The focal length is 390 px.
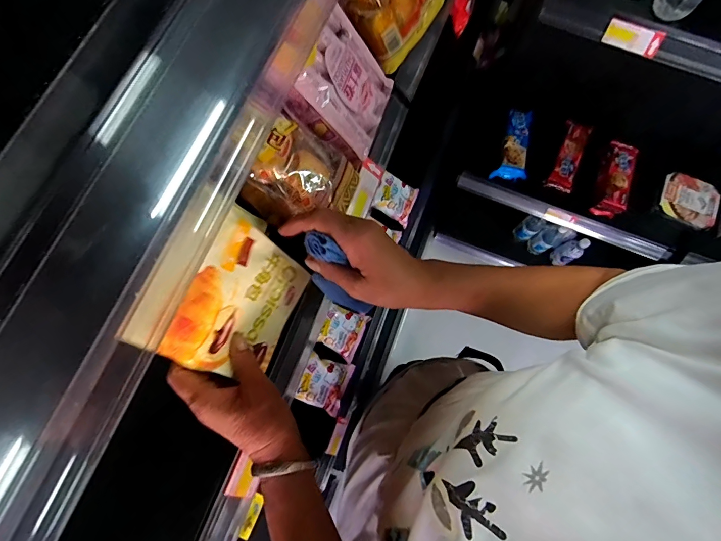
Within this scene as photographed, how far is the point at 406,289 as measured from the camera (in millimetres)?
379

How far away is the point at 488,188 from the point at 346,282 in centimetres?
99.8

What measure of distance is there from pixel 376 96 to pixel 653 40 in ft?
1.834

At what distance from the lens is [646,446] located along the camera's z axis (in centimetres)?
19.0

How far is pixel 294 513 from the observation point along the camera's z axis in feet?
1.102

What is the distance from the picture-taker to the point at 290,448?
0.356 meters

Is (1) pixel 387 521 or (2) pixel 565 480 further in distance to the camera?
(1) pixel 387 521

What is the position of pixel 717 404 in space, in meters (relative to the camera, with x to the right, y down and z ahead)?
(0.163, 0.061, 0.180)

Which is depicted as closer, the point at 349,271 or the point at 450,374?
the point at 349,271

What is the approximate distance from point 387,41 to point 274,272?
36.5 centimetres

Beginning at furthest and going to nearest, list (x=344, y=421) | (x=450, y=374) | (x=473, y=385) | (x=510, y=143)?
(x=510, y=143)
(x=344, y=421)
(x=450, y=374)
(x=473, y=385)

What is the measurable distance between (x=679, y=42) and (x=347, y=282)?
769 millimetres

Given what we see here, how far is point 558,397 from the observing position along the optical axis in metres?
0.249

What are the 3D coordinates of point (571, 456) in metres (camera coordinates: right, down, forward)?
(0.117, 0.103, 0.220)

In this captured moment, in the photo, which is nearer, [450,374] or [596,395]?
[596,395]

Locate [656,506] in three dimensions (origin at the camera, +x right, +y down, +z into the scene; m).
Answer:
(0.130, 0.104, 0.174)

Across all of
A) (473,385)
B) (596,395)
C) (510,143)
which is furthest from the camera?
(510,143)

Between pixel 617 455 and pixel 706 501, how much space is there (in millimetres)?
39

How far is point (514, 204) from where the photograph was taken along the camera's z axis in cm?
124.3

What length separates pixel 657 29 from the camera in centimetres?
69.1

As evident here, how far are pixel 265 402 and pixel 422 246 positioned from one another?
132.5 cm

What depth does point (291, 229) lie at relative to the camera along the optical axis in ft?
1.264

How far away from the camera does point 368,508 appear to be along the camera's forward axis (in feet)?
1.428
